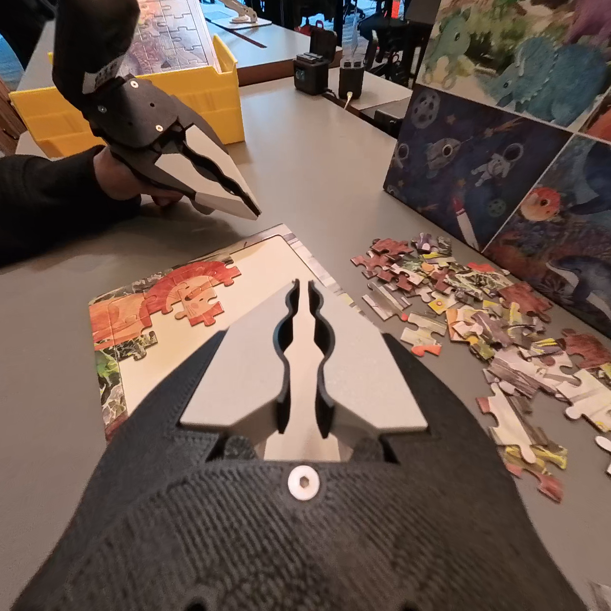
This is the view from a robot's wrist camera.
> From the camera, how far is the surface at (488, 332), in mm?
209 mm
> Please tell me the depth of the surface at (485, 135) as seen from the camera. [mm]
228 mm
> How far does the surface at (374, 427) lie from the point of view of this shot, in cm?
6.4 cm
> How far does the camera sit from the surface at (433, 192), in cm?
28.6 cm
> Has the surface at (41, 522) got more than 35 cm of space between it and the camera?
No
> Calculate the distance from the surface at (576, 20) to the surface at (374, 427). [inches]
11.2 in
